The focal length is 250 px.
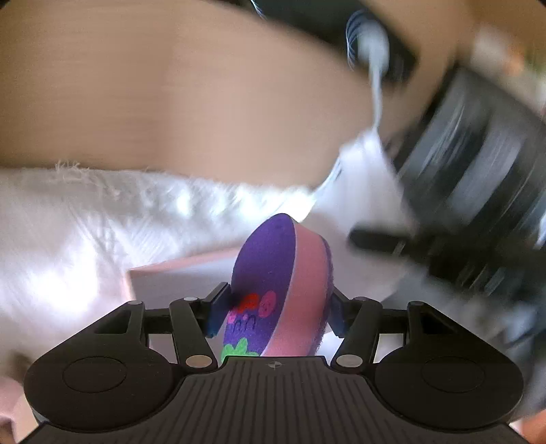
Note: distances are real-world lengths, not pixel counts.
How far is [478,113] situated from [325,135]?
0.24 m

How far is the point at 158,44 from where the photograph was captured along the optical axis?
0.17m

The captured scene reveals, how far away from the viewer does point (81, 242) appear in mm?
191

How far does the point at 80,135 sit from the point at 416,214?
0.45 meters

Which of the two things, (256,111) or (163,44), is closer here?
(163,44)

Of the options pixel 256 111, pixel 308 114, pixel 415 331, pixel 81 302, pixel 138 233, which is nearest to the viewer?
pixel 415 331

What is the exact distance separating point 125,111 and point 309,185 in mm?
303

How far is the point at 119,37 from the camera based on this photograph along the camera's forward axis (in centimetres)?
14.6

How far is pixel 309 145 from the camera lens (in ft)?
1.19

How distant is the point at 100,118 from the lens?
0.19 meters

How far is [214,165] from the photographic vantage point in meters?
0.31

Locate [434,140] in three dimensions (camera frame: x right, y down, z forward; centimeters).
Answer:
(24.8, -13.5, 33.0)

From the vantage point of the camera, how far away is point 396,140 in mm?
428

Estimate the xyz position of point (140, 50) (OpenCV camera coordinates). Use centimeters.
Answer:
(-12.3, -15.9, 16.8)

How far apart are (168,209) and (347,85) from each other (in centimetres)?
28.5

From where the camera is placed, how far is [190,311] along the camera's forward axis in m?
0.09

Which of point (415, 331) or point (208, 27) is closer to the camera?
point (415, 331)

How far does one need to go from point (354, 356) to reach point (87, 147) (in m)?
0.28

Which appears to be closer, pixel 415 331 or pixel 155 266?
pixel 415 331

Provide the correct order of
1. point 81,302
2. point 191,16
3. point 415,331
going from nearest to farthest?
point 415,331
point 191,16
point 81,302

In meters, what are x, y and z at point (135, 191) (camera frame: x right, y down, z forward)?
(-0.154, -0.038, 0.252)

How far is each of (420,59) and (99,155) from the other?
0.47 metres

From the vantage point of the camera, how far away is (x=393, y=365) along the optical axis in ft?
0.18
